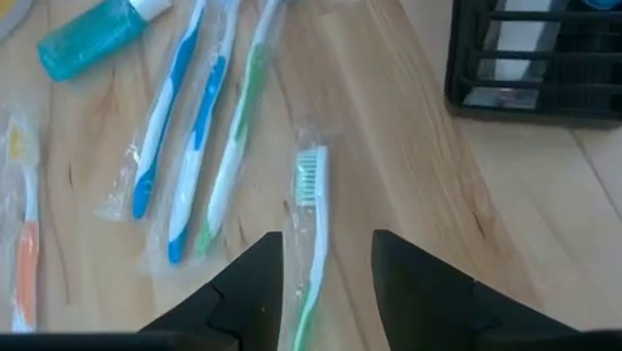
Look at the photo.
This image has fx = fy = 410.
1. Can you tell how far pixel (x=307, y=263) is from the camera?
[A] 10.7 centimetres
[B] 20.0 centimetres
[B]
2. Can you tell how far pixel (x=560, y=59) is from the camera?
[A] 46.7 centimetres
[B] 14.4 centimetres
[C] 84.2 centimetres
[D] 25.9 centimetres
[B]
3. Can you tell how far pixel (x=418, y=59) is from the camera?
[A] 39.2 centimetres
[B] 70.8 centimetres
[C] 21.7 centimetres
[C]
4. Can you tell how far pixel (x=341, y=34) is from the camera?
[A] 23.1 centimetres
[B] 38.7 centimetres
[A]
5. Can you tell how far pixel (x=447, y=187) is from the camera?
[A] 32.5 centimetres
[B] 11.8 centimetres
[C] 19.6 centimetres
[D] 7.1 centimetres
[C]
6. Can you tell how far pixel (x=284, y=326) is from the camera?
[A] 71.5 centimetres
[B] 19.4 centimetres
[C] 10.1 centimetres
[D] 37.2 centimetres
[B]
